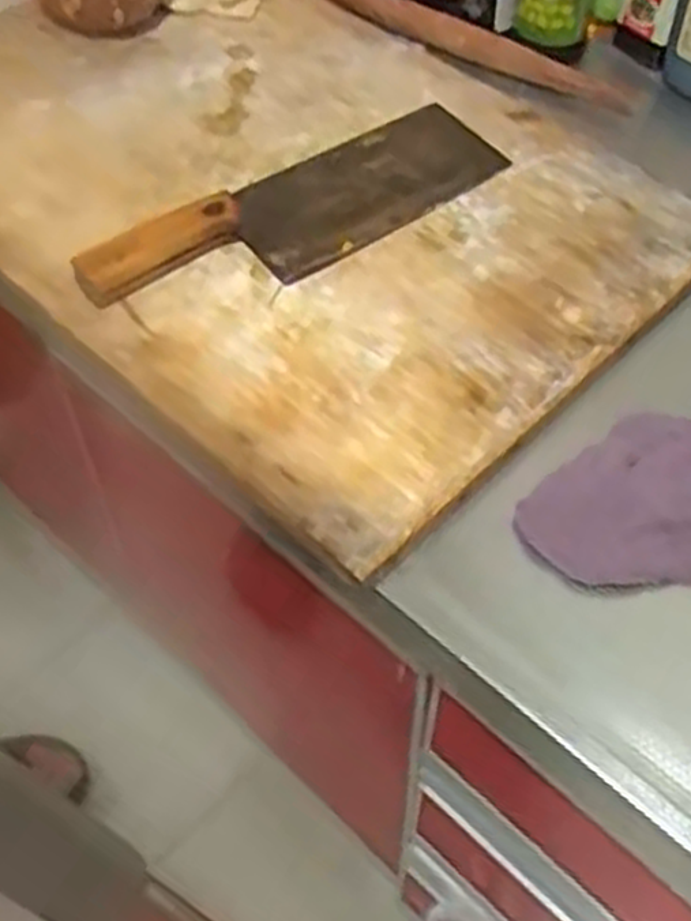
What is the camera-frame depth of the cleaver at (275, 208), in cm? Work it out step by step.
Opposite edges: (94, 305), (491, 144)
Real span parallel to the image plane ~ 31.3 cm
Span in pixels = sqrt((491 - 94)**2 + (305 - 144)**2) = 428 px
Focal length ~ 1040 px
Depth = focal length * real span / span in pixels = 1040 * 31.3 / 428 = 76.1 cm
